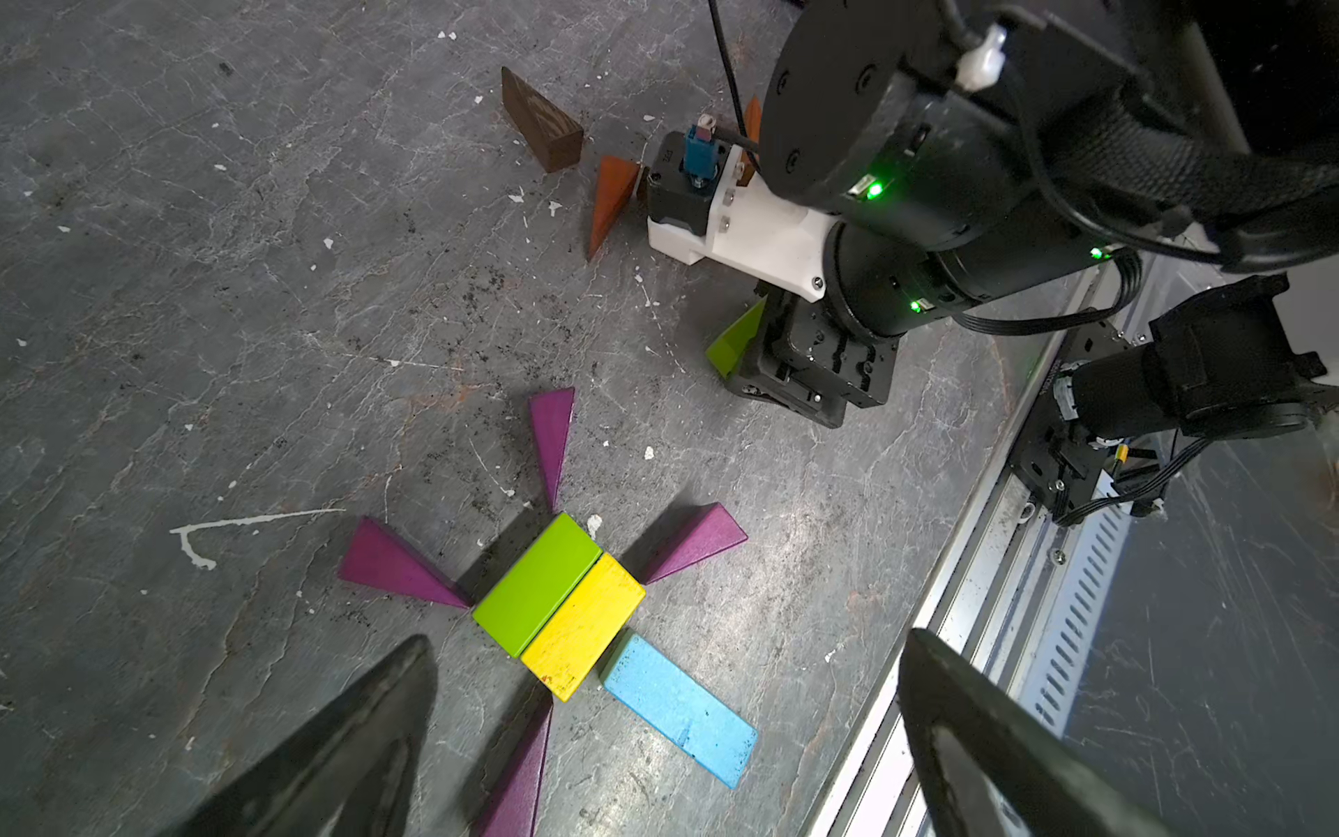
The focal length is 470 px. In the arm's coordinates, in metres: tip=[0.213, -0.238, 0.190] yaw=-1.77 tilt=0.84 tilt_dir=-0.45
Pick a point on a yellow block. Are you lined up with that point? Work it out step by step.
Yellow block: at (584, 626)
Going straight down, the gripper lands at: (588, 613)
Gap right in the image ≈ -0.001 m
Gap up in the image ≈ -0.004 m
Image right, in the arm's axes = (cos(yaw), sin(yaw)) = (cos(-1.77), sin(-1.77)) = (-0.198, -0.980)
Image up, in the arm's axes = (-sin(yaw), cos(yaw)) = (0.980, -0.198)
Move = gap right × image right + gap up × image up = -0.001 × (-0.198, -0.980) + (-0.004) × (0.980, -0.198) = (-0.004, 0.002) m
Goal = tip + move = (0.213, -0.238) + (-0.004, 0.002) = (0.209, -0.236) m
Length of the move = √((-0.004)² + 0.002²) = 0.004 m
Lined up (within 0.02 m)? 0.004 < 0.02, so yes
